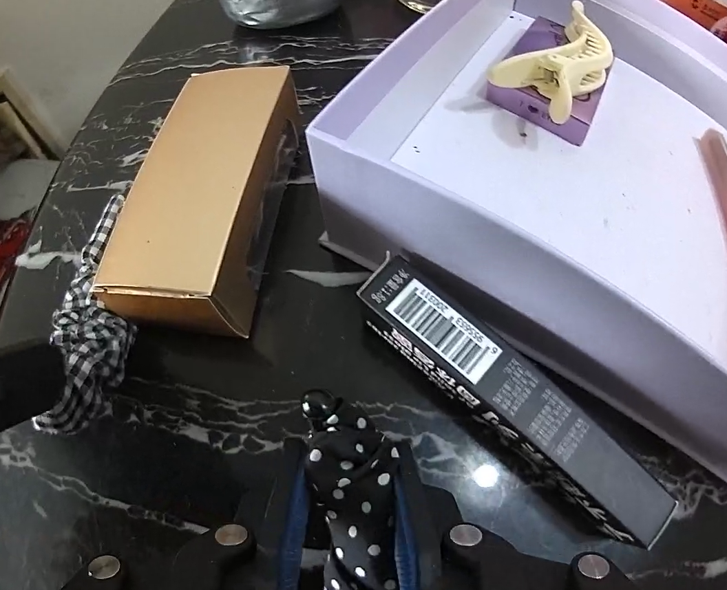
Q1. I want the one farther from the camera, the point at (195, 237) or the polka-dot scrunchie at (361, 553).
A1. point at (195, 237)

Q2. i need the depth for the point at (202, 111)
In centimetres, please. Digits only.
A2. 13.7

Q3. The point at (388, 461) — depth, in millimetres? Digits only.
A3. 102

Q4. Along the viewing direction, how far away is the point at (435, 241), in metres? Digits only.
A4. 0.112

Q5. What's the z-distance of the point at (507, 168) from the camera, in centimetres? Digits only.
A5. 16.3

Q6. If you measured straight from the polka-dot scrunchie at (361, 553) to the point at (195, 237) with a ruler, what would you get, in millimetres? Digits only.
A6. 98

